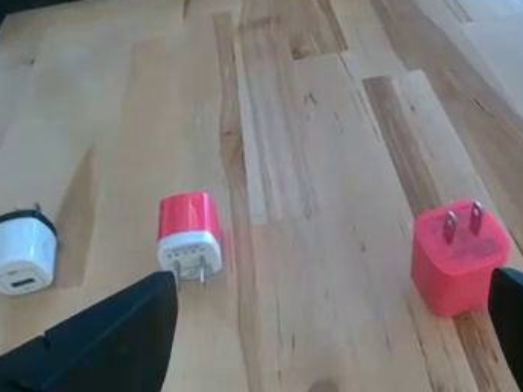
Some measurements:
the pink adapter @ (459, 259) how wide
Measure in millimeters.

Just about 39 mm.

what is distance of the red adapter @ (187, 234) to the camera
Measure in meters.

The depth is 0.239 m.

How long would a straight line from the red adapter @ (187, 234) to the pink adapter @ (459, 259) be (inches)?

4.9 in

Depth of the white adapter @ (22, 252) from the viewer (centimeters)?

Close to 24.8 cm.

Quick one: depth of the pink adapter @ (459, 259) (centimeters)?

The pink adapter @ (459, 259) sits about 20.2 cm away.

